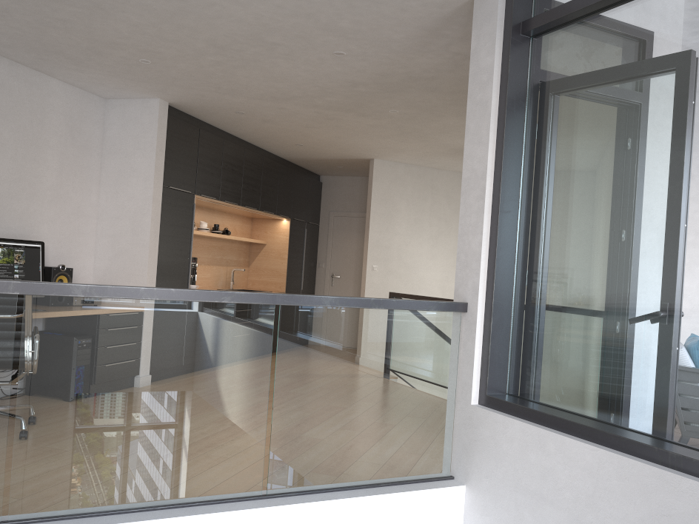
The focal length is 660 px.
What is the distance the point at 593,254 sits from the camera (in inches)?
113

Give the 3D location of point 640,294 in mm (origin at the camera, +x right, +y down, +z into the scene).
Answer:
(1163, 129, 2637)

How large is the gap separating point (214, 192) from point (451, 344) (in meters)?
4.53

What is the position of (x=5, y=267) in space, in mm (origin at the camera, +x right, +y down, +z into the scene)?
(-2674, 43, 5081)

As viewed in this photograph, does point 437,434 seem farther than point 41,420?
Yes

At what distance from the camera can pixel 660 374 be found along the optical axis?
2532 millimetres

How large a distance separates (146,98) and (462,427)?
446 centimetres

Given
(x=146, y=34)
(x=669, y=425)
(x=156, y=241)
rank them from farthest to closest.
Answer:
(x=156, y=241) → (x=146, y=34) → (x=669, y=425)

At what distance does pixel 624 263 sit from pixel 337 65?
2.79 meters

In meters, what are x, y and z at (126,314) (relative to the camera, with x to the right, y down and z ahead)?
(-0.88, 0.21, 2.58)

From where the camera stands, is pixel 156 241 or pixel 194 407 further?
pixel 156 241

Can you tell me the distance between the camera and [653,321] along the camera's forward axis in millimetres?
2576

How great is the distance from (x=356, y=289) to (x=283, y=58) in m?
5.91

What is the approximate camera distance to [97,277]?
20.5 feet

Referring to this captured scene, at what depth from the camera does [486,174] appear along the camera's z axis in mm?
3267

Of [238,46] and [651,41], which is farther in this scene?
[238,46]

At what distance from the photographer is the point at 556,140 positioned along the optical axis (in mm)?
3099

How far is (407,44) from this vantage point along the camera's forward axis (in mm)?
4247

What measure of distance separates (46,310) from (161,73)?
10.9 ft

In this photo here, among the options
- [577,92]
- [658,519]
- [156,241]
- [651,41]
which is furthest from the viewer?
[156,241]

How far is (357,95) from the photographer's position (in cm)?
554

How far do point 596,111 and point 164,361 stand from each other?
84.0 inches

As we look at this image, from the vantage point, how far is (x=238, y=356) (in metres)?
2.79
